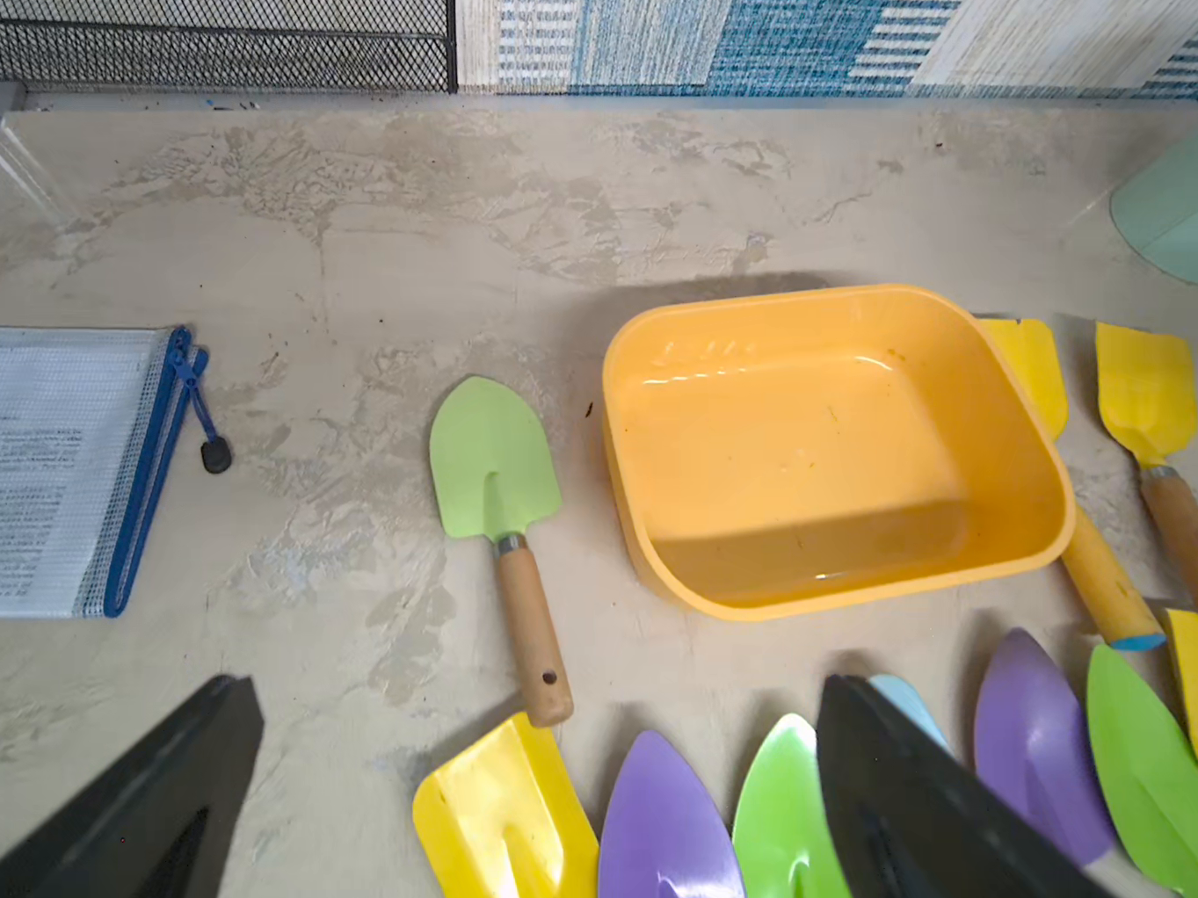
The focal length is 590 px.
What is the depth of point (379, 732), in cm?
29.3
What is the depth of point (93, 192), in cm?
42.3
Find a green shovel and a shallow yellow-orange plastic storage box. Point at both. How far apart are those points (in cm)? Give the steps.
Green shovel: at (489, 449), depth ≈ 35.8 cm
Shallow yellow-orange plastic storage box: at (834, 464), depth ≈ 37.5 cm
Difference in the image plane ≈ 21.9 cm
Depth difference = 37.5 - 35.8 = 1.7 cm
Straight-line distance = √(difference in the image plane² + depth difference²) = √(21.9² + 1.7²) = 22.0 cm
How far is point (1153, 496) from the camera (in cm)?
38.2
